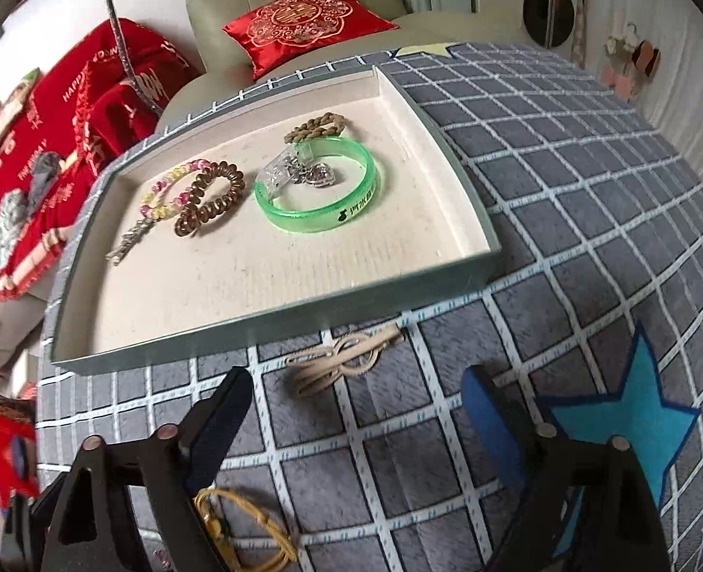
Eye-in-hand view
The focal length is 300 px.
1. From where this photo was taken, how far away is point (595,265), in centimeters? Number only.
12.5
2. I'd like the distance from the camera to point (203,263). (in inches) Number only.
6.7
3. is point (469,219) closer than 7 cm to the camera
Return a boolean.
false
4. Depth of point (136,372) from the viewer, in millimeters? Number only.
147
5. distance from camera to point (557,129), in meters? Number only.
0.181
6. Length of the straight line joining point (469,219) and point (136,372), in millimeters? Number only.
211
